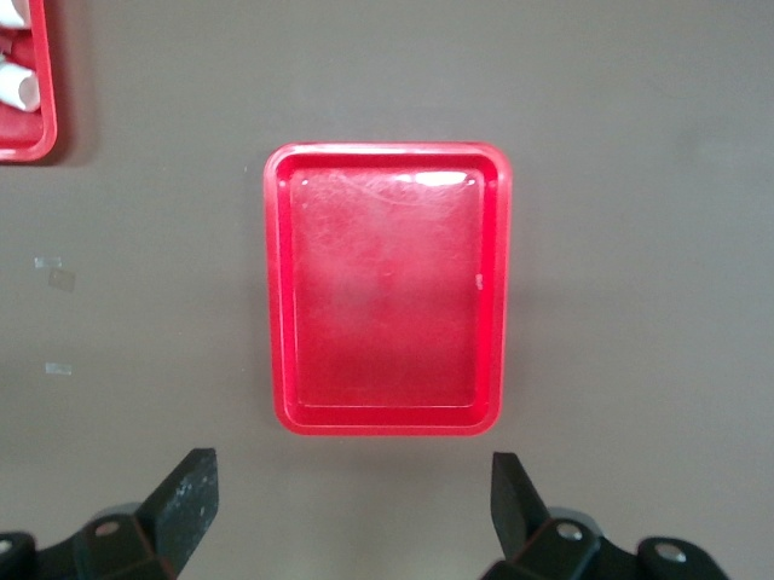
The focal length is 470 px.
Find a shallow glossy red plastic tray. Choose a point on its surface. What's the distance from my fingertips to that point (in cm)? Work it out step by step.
Where the fingertips would meet: pixel (359, 462), depth ~ 16.4 cm
Shallow glossy red plastic tray: pixel (388, 232), depth ~ 53.8 cm
Ahead = object depth - fingertip depth = 53.8 - 16.4 = 37.4 cm
Right of the fingertips ~ 0.9 cm
Down from the fingertips ~ -12.8 cm
Total distance = sqrt(ahead**2 + right**2 + down**2) = sqrt(37.4**2 + 0.9**2 + (-12.8)**2) = 39.5 cm
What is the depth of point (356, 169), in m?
0.527
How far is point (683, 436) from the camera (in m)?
0.580
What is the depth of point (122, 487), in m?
0.599
